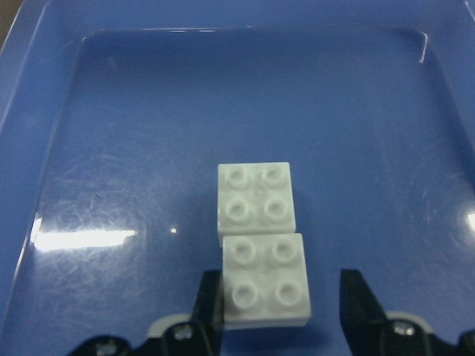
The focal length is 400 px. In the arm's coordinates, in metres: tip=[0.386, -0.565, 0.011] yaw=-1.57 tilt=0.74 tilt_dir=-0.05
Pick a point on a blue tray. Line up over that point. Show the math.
Blue tray: pixel (377, 78)
Where the gripper would land: (281, 293)
Offset right in the image ≈ 0.064 m
Offset up in the image ≈ 0.124 m
Image right, in the arm's axes = (cos(yaw), sin(yaw)) = (cos(-1.57), sin(-1.57)) = (0.001, -1.000)
Image up, in the arm's axes = (-sin(yaw), cos(yaw)) = (1.000, 0.001)
Move = offset right × image right + offset up × image up = 0.064 × (0.001, -1.000) + 0.124 × (1.000, 0.001) = (0.124, -0.064) m
New position = tip + move = (0.386, -0.565) + (0.124, -0.064) = (0.510, -0.629) m
Distance to move = √(0.124² + (-0.064)²) = 0.140 m
Lined up already (within 0.02 m)? 0.140 ≥ 0.02, so no
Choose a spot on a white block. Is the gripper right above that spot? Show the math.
White block: pixel (263, 265)
Where the gripper would land: (281, 293)
Offset right in the image ≈ -0.008 m
Offset up in the image ≈ 0.007 m
Image right, in the arm's axes = (cos(yaw), sin(yaw)) = (cos(-1.57), sin(-1.57)) = (0.001, -1.000)
Image up, in the arm's axes = (-sin(yaw), cos(yaw)) = (1.000, 0.001)
Move = offset right × image right + offset up × image up = -0.008 × (0.001, -1.000) + 0.007 × (1.000, 0.001) = (0.007, 0.008) m
New position = tip + move = (0.386, -0.565) + (0.007, 0.008) = (0.393, -0.557) m
Distance to move = √(0.007² + 0.008²) = 0.011 m
Lined up (within 0.02 m)? 0.011 < 0.02, so yes
